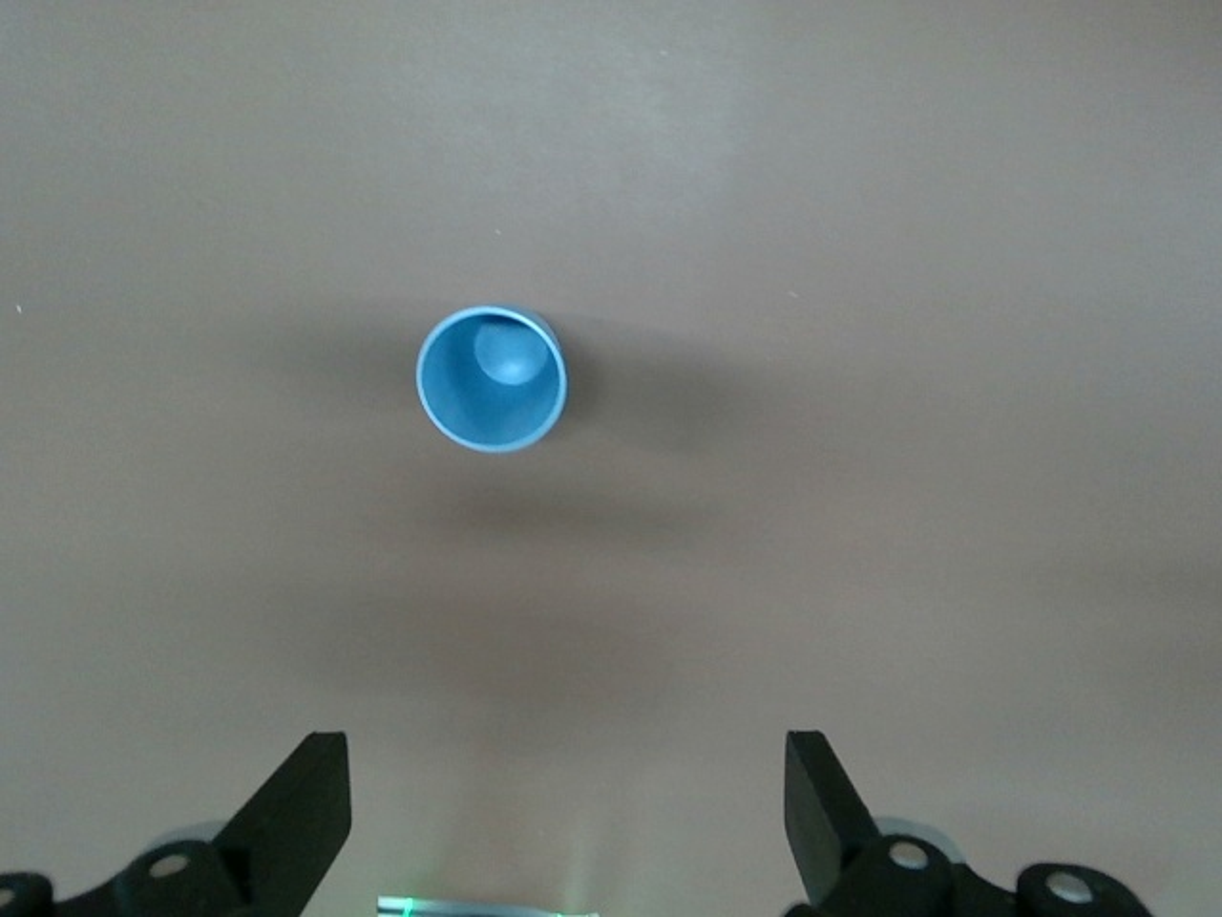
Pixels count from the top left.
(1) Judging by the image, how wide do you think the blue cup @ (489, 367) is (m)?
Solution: 0.091
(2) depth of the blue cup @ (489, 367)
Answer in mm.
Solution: 498
